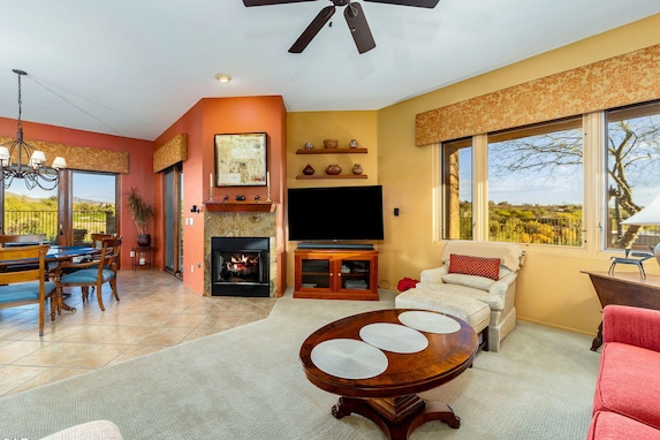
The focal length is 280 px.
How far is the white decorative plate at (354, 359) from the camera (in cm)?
139.4
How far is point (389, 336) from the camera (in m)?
1.613
